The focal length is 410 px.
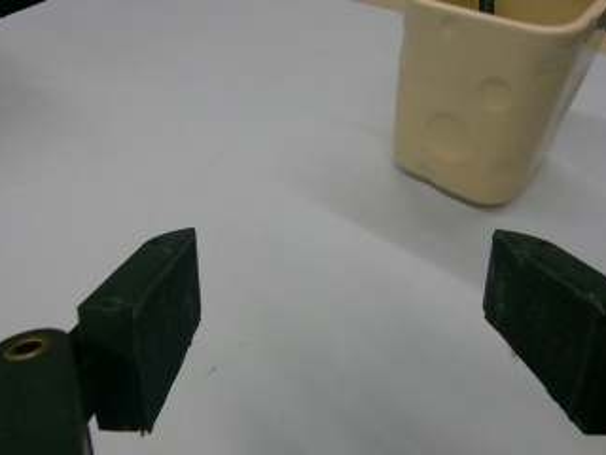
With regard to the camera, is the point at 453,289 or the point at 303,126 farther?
the point at 303,126

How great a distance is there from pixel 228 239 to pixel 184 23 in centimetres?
31.8

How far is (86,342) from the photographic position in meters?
0.066

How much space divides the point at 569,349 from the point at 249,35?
0.423 metres

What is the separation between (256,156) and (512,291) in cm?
23.1

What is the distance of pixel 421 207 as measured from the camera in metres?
0.251

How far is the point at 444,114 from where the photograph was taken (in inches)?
8.34

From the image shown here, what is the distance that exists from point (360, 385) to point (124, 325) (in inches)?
5.68

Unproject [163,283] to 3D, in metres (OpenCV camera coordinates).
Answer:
(-0.026, 0.010, 0.076)

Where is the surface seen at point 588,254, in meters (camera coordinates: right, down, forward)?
(0.154, 0.015, 0.219)

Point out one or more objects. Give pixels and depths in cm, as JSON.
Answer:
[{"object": "cup", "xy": [487, 105], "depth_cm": 19.1}]

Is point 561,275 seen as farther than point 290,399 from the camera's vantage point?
No

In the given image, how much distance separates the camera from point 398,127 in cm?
24.6

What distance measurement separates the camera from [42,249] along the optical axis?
25.5cm

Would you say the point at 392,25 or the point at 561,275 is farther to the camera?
the point at 392,25

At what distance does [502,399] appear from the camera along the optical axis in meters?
0.176

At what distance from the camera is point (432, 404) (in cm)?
17.8

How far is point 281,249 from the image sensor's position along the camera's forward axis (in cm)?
24.0
